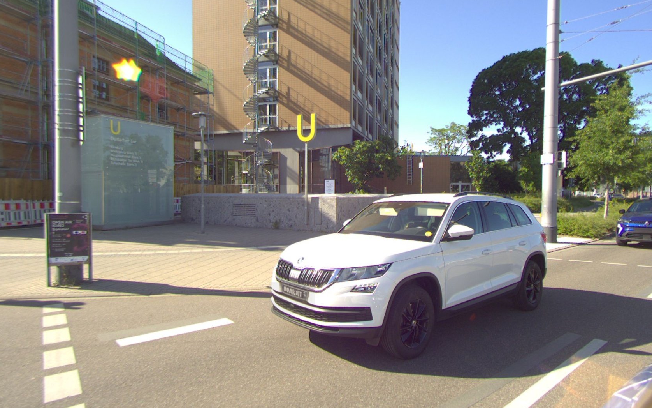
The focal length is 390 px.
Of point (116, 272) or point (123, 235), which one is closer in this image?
point (116, 272)

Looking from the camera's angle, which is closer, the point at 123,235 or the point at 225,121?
the point at 123,235

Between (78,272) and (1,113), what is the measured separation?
56.1ft

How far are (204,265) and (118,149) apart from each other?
28.6ft

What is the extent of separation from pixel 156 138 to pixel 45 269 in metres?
9.78

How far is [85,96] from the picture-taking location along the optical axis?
22.6 ft

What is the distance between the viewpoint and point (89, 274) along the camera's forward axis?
699 centimetres

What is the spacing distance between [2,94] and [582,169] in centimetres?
2877

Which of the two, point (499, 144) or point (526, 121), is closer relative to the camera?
point (526, 121)

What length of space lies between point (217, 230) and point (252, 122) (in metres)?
27.4

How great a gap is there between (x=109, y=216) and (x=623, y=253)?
16.9m

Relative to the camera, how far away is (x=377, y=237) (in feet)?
14.5

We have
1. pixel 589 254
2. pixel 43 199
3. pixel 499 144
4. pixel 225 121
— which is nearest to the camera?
pixel 589 254

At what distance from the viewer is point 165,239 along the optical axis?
39.2ft

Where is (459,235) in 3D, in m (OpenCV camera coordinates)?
(1.45, 0.33, 4.26)

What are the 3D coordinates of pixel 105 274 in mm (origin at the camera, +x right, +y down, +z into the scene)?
(-4299, 1327, 7426)

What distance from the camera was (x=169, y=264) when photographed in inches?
333

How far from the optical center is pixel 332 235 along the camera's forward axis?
4.88 m

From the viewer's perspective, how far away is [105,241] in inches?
445

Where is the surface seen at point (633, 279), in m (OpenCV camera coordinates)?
(6.06, 1.43, 7.79)

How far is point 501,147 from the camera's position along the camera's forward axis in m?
53.4

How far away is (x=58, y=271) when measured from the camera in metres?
6.80

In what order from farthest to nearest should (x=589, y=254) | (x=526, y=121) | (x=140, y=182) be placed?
(x=526, y=121)
(x=140, y=182)
(x=589, y=254)
